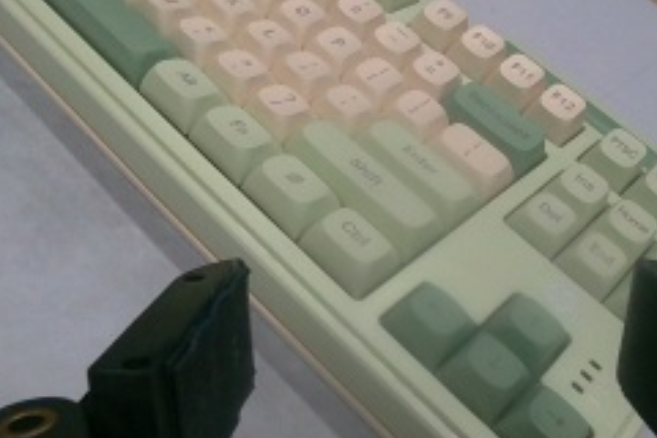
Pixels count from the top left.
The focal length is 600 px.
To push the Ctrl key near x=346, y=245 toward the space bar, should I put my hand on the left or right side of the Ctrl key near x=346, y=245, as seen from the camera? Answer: Right
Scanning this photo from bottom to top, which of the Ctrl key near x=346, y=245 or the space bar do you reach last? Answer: The space bar
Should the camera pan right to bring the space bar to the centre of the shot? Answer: No
